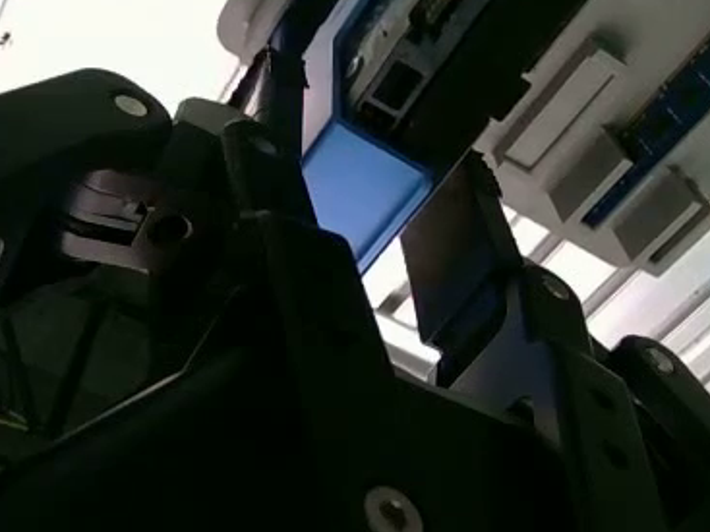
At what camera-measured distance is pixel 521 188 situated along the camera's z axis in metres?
0.315

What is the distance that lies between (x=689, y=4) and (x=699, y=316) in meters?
0.160

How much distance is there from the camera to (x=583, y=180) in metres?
0.301

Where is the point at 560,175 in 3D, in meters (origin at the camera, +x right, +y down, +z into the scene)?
(0.082, -0.037, 0.311)

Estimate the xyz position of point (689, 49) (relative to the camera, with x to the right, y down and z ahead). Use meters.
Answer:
(0.124, -0.081, 0.284)

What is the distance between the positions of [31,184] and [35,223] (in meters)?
0.012

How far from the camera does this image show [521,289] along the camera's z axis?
119 millimetres

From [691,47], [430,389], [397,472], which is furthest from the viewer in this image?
[691,47]

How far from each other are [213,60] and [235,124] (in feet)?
0.606

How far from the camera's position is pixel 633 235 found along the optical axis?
0.320m

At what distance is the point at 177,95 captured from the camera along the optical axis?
0.297 meters

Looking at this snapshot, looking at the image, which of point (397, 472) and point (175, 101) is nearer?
point (397, 472)

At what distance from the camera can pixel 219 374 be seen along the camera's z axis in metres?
0.081

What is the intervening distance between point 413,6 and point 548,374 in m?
0.064

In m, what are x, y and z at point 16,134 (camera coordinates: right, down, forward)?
(-0.039, -0.015, 0.086)

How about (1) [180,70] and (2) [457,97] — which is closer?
(2) [457,97]

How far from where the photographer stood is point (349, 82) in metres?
0.132

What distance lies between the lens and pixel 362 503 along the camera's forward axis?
0.066 metres

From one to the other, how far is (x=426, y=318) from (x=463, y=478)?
54 mm

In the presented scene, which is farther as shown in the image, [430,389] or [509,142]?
[509,142]

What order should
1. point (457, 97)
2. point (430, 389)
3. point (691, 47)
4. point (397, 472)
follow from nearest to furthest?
point (397, 472) → point (430, 389) → point (457, 97) → point (691, 47)

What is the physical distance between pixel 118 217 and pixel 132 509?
47 millimetres

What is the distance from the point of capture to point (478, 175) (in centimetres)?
14.6
